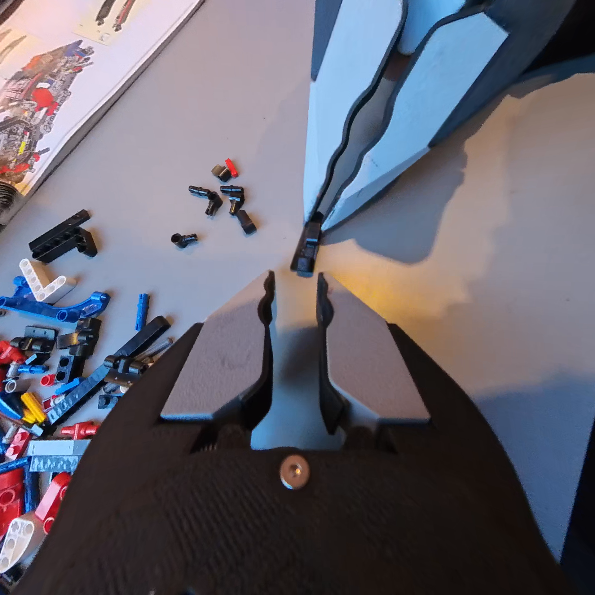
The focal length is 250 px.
<question>How much distance separates the camera from pixel [362, 219]? Roughly is fine. Tell me briefly.</question>
<answer>16 cm from the camera.</answer>
<question>How much distance separates the camera from pixel [526, 151]? Roughly is fine. Tell me briefly.</question>
<answer>16 cm from the camera.</answer>
<question>How much distance separates the camera from pixel [141, 11]? Roughly is fine. Tell me briefly.</question>
<answer>24 cm from the camera.</answer>
<question>How much distance separates the camera from pixel [117, 481]? Roughly is fine. Tell me briefly.</question>
<answer>5 cm from the camera.</answer>
<question>How much distance separates the camera from pixel [581, 215]? Roughly is fine. Tell me briefly.</question>
<answer>14 cm from the camera.</answer>
